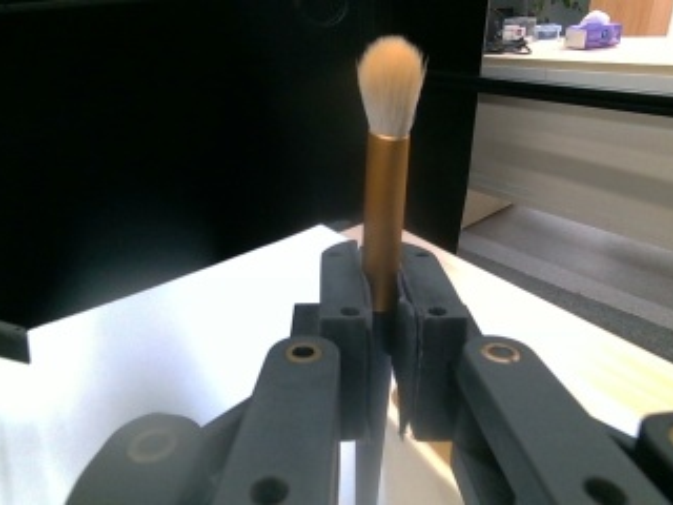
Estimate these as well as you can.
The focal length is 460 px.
Estimate the distance between the camera and point x=617, y=32. (Unit: m) Tell me briefly.
Answer:
Around 1.49 m.
Is point x=297, y=125 located more distant from the camera compared to the makeup brush at x=388, y=177? Reply YES or NO.
Answer:
YES
Judging from the image, how far is point x=545, y=38 from the makeup brush at x=388, y=177, in m? Tell me briefly.
Answer:
2.01 m
For my depth test, please say which of point x=640, y=156 and point x=28, y=354 is the farther object. Tell me briefly.
Answer:
Point x=640, y=156 is deeper.
Tell me how far into the scene point x=545, y=38 sits, measured from the camera. (Unit: m) Tell me briefly.
Answer:
Roughly 1.75 m from the viewpoint.
What's the camera's distance to point x=653, y=232, in m? Tell me briefly.
Answer:
Approximately 1.30 m.
